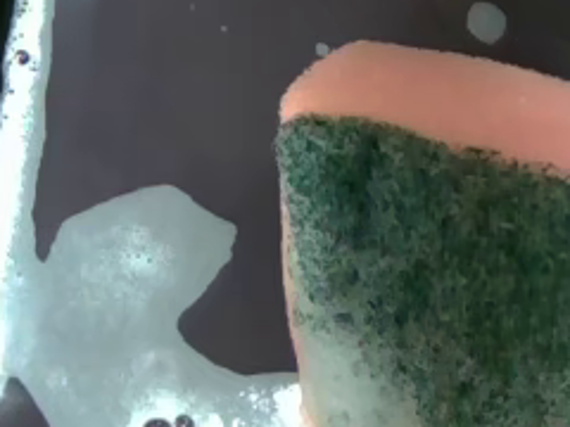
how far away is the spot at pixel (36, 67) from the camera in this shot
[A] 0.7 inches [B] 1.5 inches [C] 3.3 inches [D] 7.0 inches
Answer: D
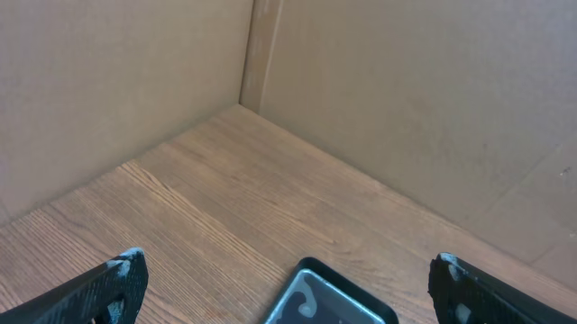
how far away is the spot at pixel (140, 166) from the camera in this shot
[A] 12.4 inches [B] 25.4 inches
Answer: B
